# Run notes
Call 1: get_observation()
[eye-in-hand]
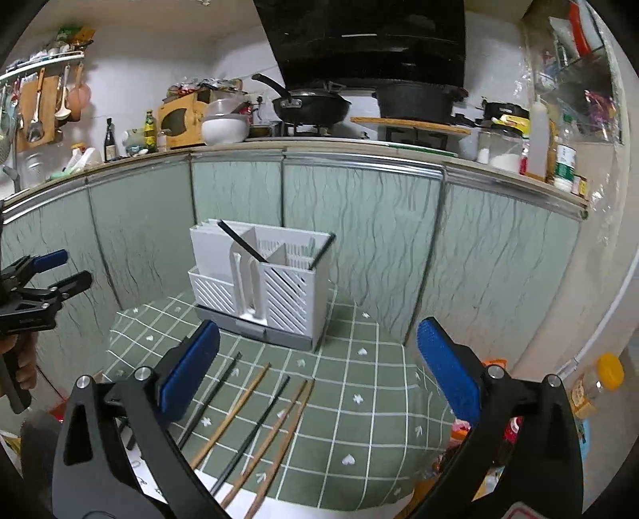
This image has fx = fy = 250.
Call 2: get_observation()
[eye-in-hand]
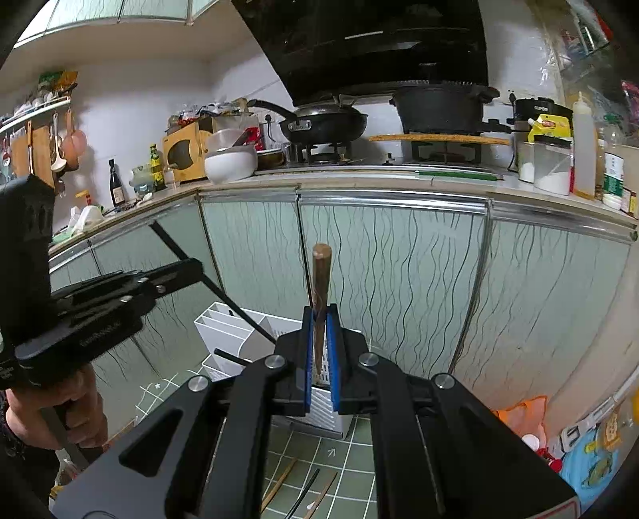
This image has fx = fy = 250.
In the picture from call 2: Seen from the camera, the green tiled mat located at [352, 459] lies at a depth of 273 mm.
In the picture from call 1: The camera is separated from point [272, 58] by 1084 mm.
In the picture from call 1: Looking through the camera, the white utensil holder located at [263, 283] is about 352 mm away.
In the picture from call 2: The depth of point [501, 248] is 387 mm.
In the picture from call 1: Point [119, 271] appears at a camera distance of 663 mm.
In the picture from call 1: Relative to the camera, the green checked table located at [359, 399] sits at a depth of 311 mm.
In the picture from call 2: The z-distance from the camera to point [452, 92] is 480 mm.
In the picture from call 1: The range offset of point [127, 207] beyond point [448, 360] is 573 mm.
